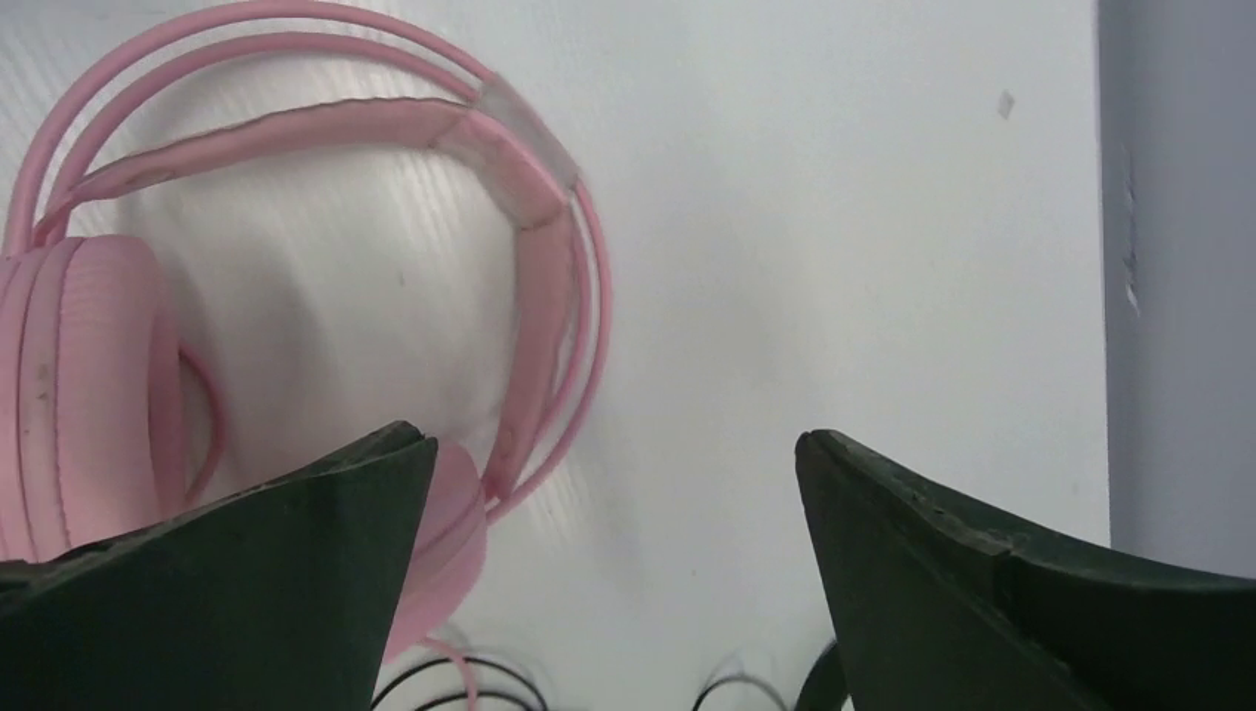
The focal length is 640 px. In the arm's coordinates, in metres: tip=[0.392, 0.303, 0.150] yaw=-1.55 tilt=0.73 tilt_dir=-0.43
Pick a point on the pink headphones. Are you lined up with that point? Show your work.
Pink headphones: pixel (94, 480)
Going straight down, the gripper lands at: (502, 327)
Gap right in the picture ≈ -0.112 m
Gap up in the picture ≈ -0.010 m
Picture right, in the arm's axes = (cos(yaw), sin(yaw)) = (cos(-1.55), sin(-1.55)) = (0.021, -1.000)
Picture up, in the arm's axes = (-sin(yaw), cos(yaw)) = (1.000, 0.021)
Move = gap right × picture right + gap up × picture up = -0.112 × (0.021, -1.000) + (-0.010) × (1.000, 0.021) = (-0.012, 0.112) m
Target = tip + move = (0.392, 0.303) + (-0.012, 0.112) = (0.380, 0.415) m
Distance to move = √((-0.012)² + 0.112²) = 0.113 m
Lined up (within 0.02 m)? 0.113 ≥ 0.02, so no
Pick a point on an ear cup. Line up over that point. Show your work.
Ear cup: pixel (451, 544)
Going straight down, the gripper lands at: (502, 327)
Gap right in the picture ≈ -0.034 m
Gap up in the picture ≈ -0.051 m
Picture right, in the arm's axes = (cos(yaw), sin(yaw)) = (cos(-1.55), sin(-1.55)) = (0.021, -1.000)
Picture up, in the arm's axes = (-sin(yaw), cos(yaw)) = (1.000, 0.021)
Move = gap right × picture right + gap up × picture up = -0.034 × (0.021, -1.000) + (-0.051) × (1.000, 0.021) = (-0.052, 0.033) m
Target = tip + move = (0.392, 0.303) + (-0.052, 0.033) = (0.340, 0.336) m
Distance to move = √((-0.052)² + 0.033²) = 0.062 m
Lined up before moving (within 0.02 m)? 0.062 ≥ 0.02, so no
